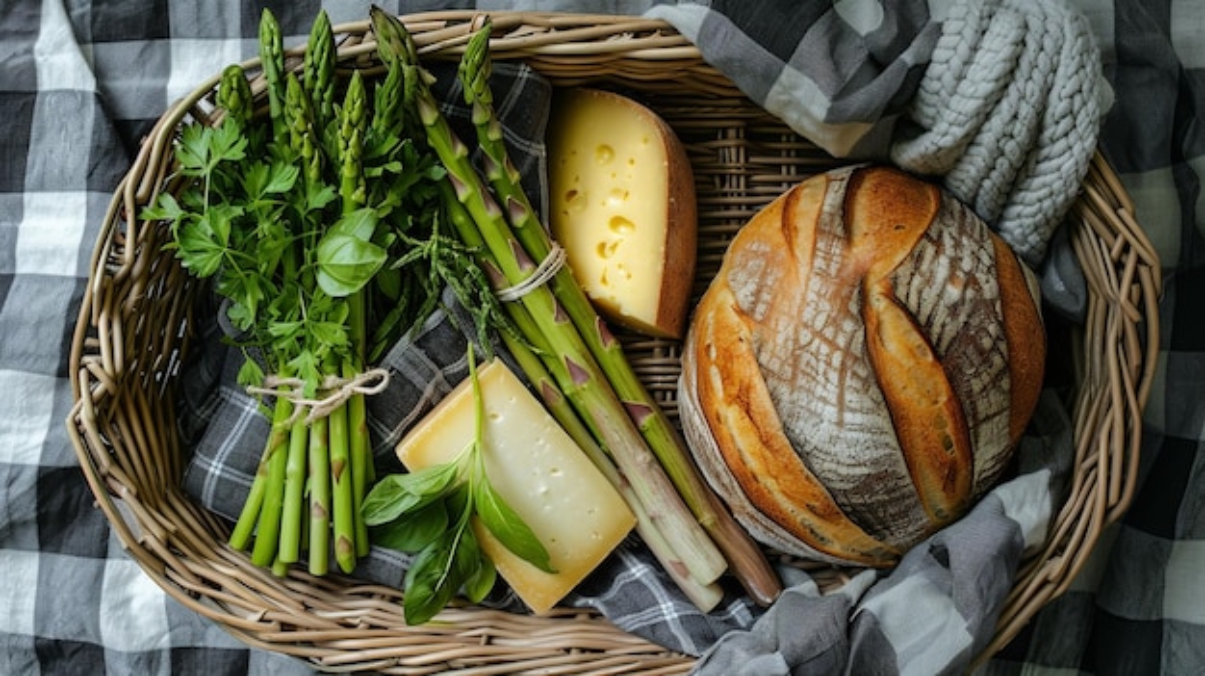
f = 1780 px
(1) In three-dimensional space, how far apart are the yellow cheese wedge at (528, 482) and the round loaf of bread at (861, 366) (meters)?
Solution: 0.131 m
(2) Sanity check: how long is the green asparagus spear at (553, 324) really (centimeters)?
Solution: 24.2 cm
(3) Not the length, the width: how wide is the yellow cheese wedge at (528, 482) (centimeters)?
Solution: 4.8 cm
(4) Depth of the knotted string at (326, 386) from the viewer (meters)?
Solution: 0.638 m
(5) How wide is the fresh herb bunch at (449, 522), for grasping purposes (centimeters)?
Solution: 6.5 cm
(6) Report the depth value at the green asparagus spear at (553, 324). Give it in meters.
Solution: 0.650 m
